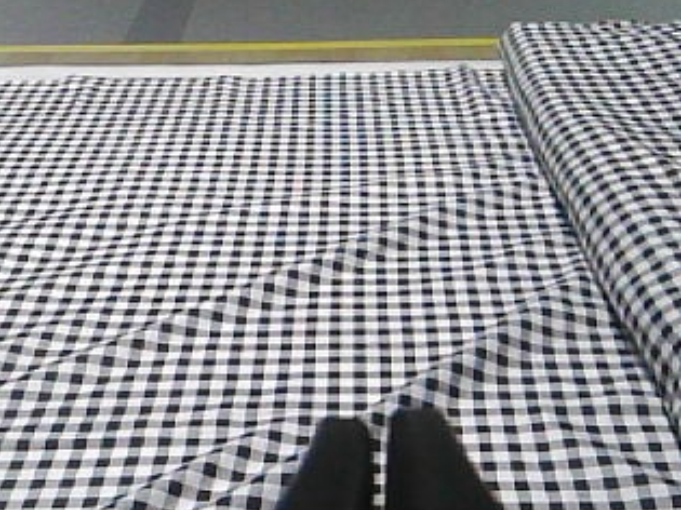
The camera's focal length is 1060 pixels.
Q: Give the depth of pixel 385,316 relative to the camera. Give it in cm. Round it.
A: It's about 95 cm away.
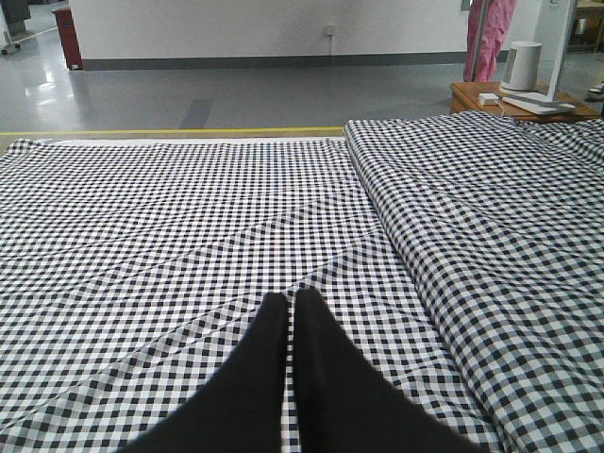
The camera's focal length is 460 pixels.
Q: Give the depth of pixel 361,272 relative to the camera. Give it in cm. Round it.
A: It's about 88 cm away.
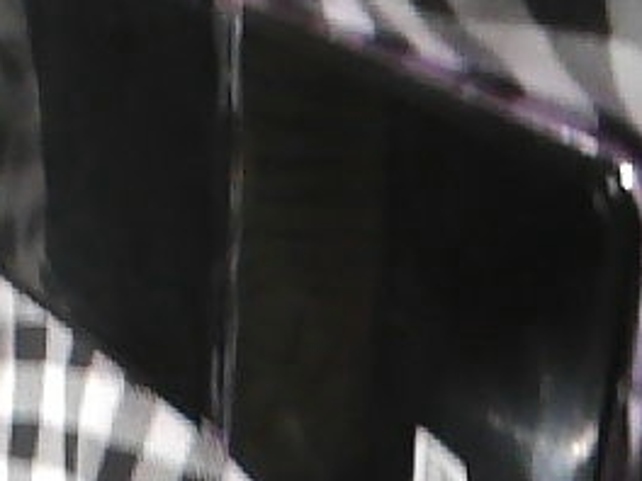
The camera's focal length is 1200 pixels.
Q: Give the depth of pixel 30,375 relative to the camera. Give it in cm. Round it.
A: It's about 25 cm away.
